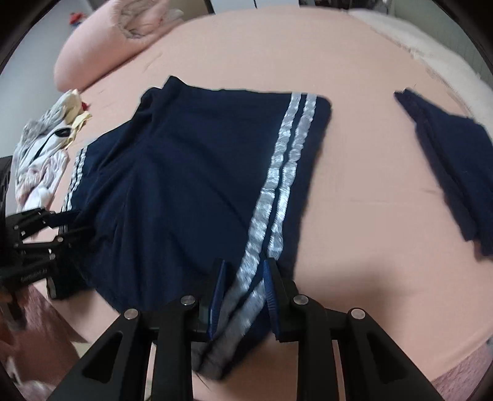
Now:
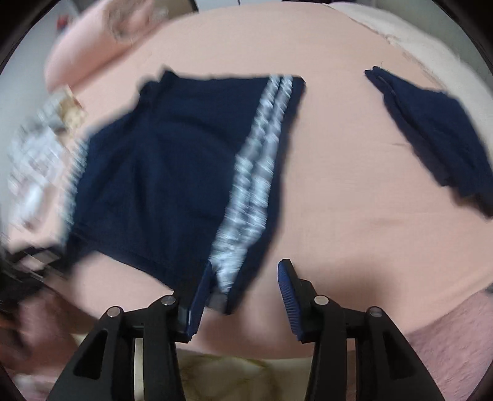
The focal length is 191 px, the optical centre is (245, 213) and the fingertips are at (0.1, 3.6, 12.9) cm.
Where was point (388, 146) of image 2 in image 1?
[419, 192]
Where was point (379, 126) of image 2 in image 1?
[410, 166]
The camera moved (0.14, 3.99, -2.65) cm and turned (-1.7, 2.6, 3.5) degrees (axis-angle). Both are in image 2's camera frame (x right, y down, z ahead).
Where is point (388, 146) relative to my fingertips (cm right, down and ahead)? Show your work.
Match in image 1: (419, 192)
Lens distortion: too large to triangulate
Estimated depth ≈ 16.2 cm
Right of the camera ≈ 16.2 cm
Down from the camera ≈ -7.7 cm
Offset = (right, down, depth) - fingertips = (16.2, -7.7, 16.2) - (0.1, 3.6, 12.9) = (16.1, -11.3, 3.3) cm
If I closed now, would that point be between the fingertips? no
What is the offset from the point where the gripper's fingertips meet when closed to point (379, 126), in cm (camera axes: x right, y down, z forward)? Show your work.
Match in image 1: (410, 166)
Lens distortion: too large to triangulate
Estimated depth ≈ 17.1 cm
Right of the camera ≈ 16.1 cm
Down from the camera ≈ -10.5 cm
Offset = (right, down, depth) - fingertips = (16.1, -10.5, 17.1) - (0.1, 3.6, 12.9) = (16.0, -14.1, 4.2) cm
If I closed now, would that point be between the fingertips? no
